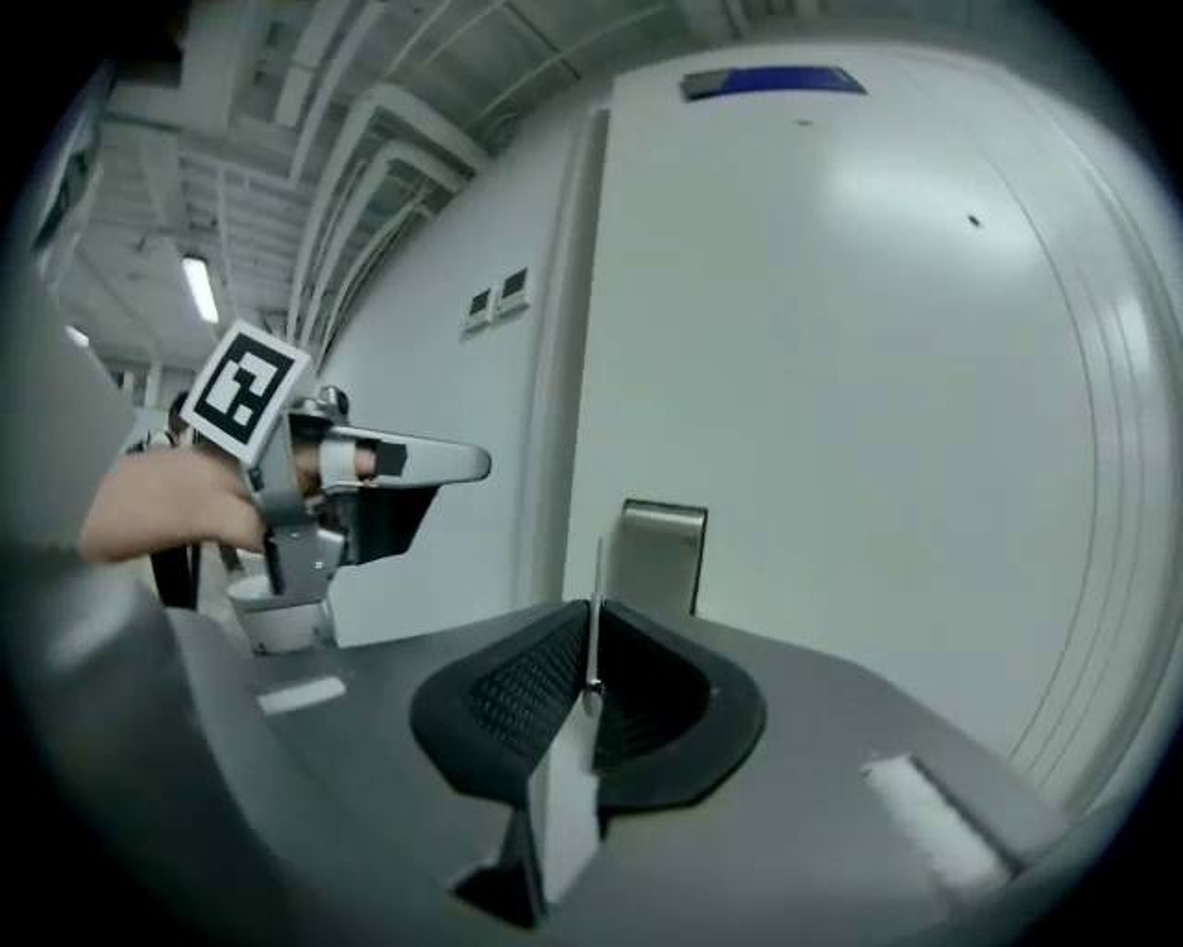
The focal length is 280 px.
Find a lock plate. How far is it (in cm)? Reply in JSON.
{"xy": [664, 550], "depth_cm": 21.5}
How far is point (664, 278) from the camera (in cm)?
23.2
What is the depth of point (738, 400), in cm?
20.2
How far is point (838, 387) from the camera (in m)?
0.17
